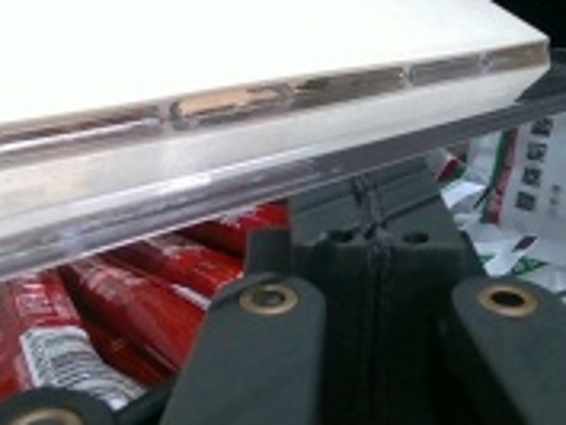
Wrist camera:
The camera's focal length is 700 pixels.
Q1. Pick the farther one: the point at (542, 36) or the point at (27, 110).
A1. The point at (542, 36) is further away.

Q2. Find the distance between the point at (516, 407) and the camera.
A2. Looks like 6.0 centimetres.

Q3. what is distance between the point at (292, 65) and the point at (516, 407)
A3. 14.1 centimetres

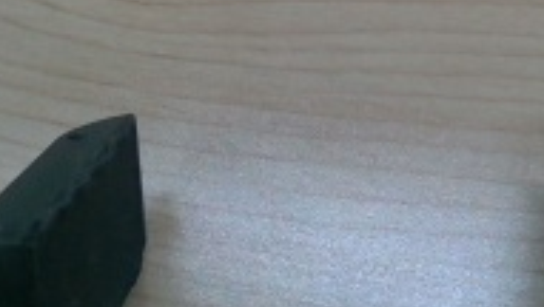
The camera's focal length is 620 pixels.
Q4. Pick the farther one: the point at (269, 243) or the point at (81, 137).
A4. The point at (269, 243) is further away.

Q5. Find the distance between the point at (516, 243) and the camera.
A5. Looks like 10.5 centimetres.

Q6. what is distance between the point at (508, 251) and the point at (269, 243)
A6. 4.1 centimetres

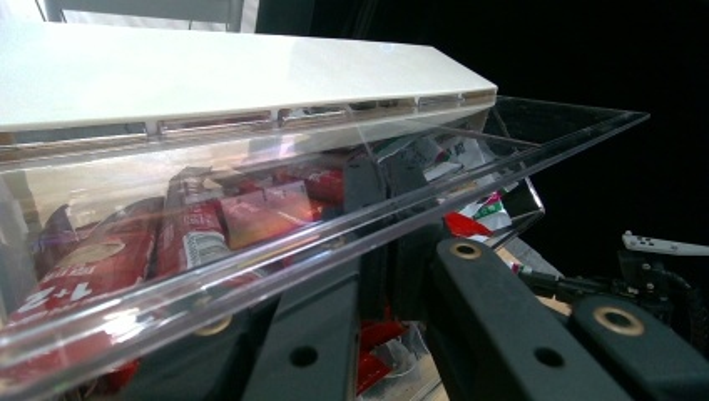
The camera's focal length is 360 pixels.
Q7. Pick the farther one: the point at (96, 49) or the point at (467, 20).
A7. The point at (467, 20) is further away.

Q8. Find the distance between the point at (353, 117) and the camera.
A8. Looks like 17.7 centimetres.

Q9. what is distance between the point at (659, 253) and the point at (467, 20)
A9. 91.0 centimetres

